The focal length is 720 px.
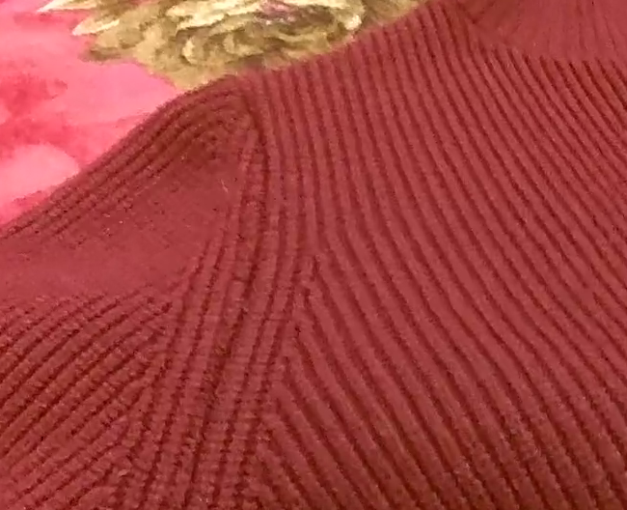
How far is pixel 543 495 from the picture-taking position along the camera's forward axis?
145 mm

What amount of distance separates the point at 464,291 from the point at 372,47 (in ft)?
0.359

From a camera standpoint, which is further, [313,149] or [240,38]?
[240,38]

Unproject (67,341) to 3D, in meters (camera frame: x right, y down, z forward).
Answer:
(-0.065, 0.021, 0.181)

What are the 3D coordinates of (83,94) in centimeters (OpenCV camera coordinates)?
(-9.7, -6.9, 29.0)

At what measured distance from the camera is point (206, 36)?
307 mm

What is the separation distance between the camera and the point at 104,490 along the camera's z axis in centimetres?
15.7

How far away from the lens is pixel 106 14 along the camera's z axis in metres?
0.332

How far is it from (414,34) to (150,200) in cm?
11.1

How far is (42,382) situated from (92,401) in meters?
0.015

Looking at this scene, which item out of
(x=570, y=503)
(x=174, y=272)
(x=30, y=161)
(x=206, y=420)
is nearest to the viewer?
(x=570, y=503)

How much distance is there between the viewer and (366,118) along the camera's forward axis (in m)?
0.229

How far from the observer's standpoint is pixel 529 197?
204mm

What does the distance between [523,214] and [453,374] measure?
5.9cm

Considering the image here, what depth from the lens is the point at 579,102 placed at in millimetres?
232

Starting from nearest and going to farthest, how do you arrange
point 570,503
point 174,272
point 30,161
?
point 570,503 → point 174,272 → point 30,161

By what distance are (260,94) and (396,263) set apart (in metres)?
0.083

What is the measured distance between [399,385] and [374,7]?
20.1 cm

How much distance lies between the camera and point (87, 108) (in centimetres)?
28.3

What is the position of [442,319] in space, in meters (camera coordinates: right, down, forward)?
(0.032, 0.016, 0.176)

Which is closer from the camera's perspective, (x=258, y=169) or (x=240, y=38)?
(x=258, y=169)

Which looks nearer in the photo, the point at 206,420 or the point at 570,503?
the point at 570,503

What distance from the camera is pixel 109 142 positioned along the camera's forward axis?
0.266m
